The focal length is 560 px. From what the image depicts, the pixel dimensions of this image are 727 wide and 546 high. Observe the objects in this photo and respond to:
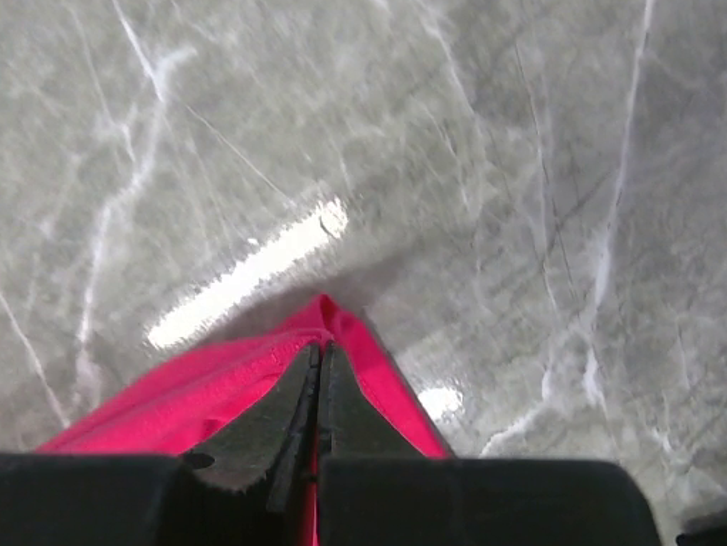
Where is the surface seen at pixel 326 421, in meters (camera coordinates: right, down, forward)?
(-0.006, 0.025, 0.093)

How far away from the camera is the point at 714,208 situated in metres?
0.183

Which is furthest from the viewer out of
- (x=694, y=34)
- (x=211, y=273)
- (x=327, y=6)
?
(x=211, y=273)

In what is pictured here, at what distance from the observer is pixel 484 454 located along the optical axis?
0.719 ft

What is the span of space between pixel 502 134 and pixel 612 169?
0.037m

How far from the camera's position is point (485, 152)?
194mm

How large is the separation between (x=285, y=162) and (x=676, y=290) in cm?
14.4

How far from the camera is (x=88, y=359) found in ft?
0.823

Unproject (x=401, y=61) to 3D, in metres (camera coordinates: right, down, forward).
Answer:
(0.013, -0.072, 0.193)

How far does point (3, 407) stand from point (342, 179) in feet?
0.690

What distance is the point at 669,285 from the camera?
0.191 metres

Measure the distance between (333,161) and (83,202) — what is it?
4.39 inches

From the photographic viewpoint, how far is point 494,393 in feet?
0.697

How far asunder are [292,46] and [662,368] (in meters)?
0.173

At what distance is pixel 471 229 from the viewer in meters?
0.201

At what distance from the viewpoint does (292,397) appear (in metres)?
0.105

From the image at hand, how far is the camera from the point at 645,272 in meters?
0.191

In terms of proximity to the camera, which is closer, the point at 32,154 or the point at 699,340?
the point at 699,340

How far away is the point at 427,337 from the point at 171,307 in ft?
0.357

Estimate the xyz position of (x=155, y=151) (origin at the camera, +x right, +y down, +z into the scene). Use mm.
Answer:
(-83, -48, 220)

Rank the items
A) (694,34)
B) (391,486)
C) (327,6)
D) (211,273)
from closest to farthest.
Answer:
(391,486) → (694,34) → (327,6) → (211,273)

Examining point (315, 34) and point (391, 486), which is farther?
point (315, 34)

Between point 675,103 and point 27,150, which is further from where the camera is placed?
point 27,150
